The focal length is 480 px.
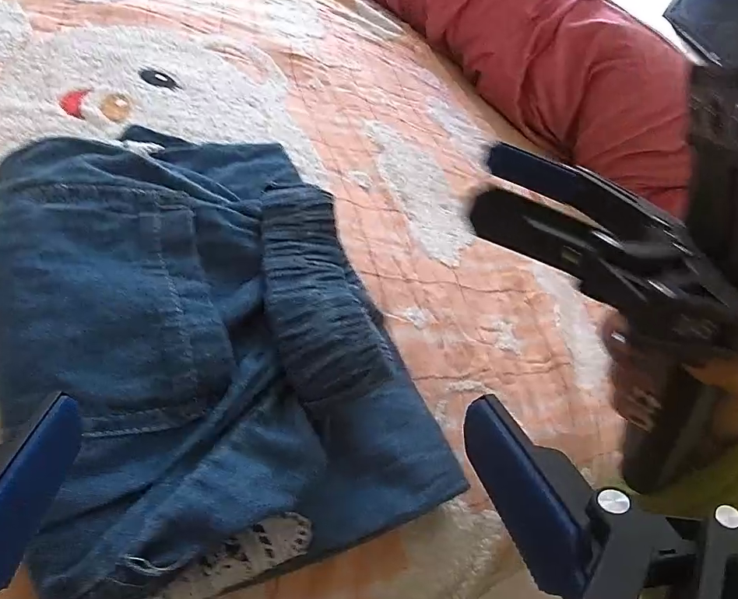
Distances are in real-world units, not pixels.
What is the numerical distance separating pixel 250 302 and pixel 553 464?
0.124 meters

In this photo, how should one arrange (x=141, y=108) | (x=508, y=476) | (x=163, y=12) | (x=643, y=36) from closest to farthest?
(x=508, y=476), (x=141, y=108), (x=163, y=12), (x=643, y=36)

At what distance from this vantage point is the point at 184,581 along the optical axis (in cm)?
12.1

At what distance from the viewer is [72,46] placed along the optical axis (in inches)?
11.37

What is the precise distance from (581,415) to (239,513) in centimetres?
29.6

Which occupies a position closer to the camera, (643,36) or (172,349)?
(172,349)

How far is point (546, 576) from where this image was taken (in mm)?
76

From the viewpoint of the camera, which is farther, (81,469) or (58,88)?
(58,88)

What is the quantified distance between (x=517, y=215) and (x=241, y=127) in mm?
253

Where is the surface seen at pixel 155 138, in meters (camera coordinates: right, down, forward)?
(-0.120, -0.093, 0.244)

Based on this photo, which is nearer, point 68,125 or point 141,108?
point 68,125

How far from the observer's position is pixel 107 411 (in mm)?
126

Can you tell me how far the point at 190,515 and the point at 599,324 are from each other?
17.60 inches

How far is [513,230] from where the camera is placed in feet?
0.513

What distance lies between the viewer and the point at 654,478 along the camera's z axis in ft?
0.696

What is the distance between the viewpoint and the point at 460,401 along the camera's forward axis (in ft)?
0.906

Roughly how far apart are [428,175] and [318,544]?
0.367 meters

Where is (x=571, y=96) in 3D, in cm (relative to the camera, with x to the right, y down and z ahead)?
(33.8, -30.9, 66.8)

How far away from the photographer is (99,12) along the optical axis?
0.333m

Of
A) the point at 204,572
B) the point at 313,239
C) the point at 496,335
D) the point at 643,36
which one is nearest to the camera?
the point at 204,572

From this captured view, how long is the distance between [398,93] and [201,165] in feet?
1.288

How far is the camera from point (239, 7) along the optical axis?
48.8 cm

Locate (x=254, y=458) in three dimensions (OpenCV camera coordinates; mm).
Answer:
(-34, 50, 140)
